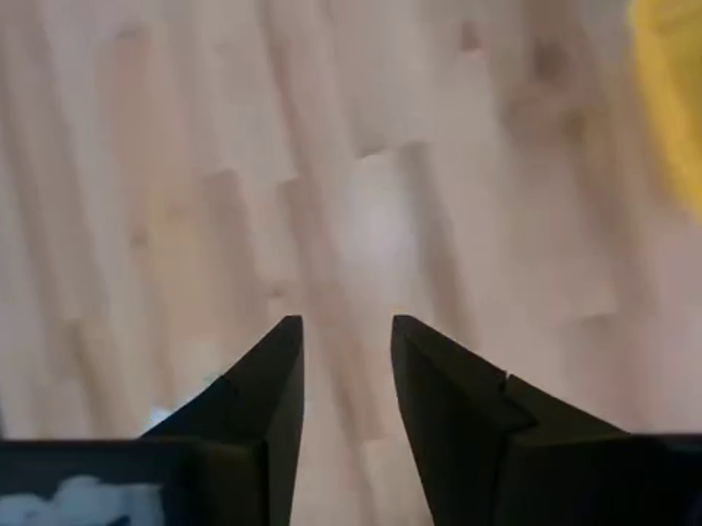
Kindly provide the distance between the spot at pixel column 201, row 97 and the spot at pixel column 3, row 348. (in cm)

Around 27.5 centimeters, point to point.

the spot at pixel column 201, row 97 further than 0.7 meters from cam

no

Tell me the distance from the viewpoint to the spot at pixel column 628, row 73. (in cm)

Approximately 27.4 centimeters.

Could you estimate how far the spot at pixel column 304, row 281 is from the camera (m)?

That's 0.321 meters.

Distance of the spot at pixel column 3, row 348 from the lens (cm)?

About 38.2 centimeters from the camera.

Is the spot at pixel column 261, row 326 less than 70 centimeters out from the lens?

yes

